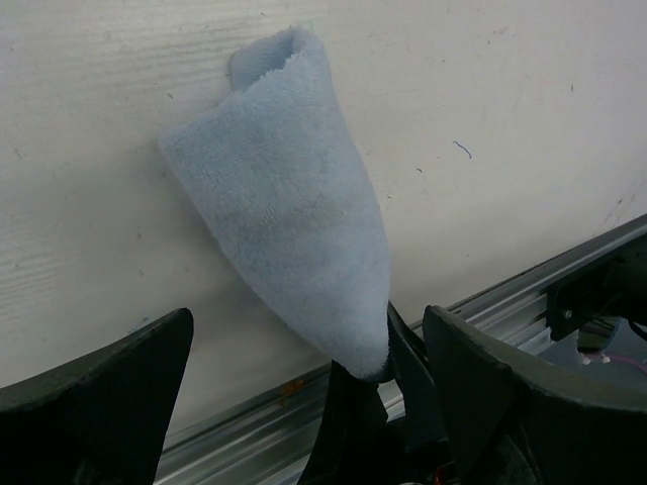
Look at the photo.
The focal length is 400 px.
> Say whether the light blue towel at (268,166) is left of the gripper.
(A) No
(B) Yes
(B)
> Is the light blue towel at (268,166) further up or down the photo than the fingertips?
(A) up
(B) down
(A)
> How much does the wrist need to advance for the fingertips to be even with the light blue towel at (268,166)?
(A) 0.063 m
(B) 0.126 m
(A)
